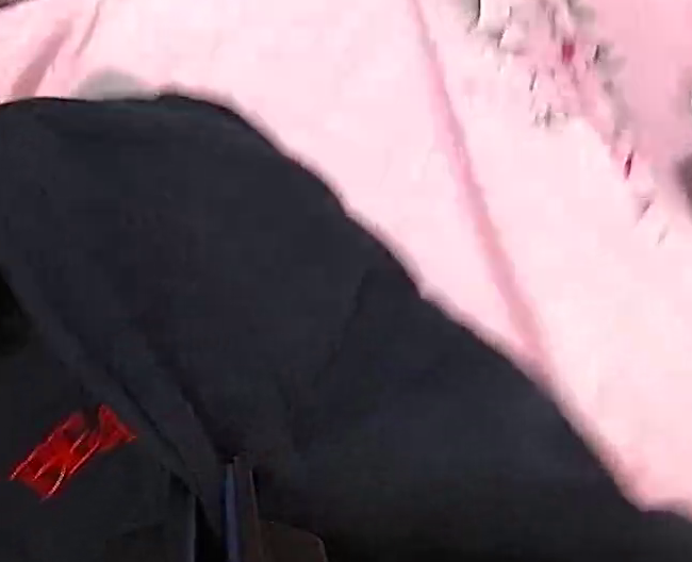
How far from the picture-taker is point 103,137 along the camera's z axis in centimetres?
20.1

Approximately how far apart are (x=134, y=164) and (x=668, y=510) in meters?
0.227

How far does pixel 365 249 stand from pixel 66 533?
0.442 feet

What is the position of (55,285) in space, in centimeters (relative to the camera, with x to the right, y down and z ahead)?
(-7.5, 0.1, 15.9)

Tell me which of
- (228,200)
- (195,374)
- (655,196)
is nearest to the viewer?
(195,374)

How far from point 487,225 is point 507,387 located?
0.092 metres

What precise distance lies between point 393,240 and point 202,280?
10.3cm

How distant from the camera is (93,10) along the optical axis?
331 mm

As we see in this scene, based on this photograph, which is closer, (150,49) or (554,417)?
(554,417)

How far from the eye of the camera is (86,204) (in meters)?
0.181

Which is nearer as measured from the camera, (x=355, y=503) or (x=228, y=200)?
(x=355, y=503)

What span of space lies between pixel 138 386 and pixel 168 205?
0.068 m

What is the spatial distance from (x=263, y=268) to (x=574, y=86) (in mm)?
241

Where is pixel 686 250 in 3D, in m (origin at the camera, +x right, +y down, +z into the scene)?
(0.170, -0.016, 0.293)

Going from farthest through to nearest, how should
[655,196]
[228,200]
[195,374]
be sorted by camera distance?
[655,196]
[228,200]
[195,374]

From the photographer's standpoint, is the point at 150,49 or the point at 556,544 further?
the point at 150,49

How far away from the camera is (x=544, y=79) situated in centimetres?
35.0

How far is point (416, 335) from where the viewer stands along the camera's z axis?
0.701 ft

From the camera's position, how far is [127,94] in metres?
0.300

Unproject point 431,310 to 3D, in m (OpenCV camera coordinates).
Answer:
(0.029, 0.010, 0.223)

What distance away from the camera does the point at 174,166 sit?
0.208m

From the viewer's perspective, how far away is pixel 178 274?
0.609 ft

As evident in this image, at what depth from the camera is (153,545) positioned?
3.57 inches
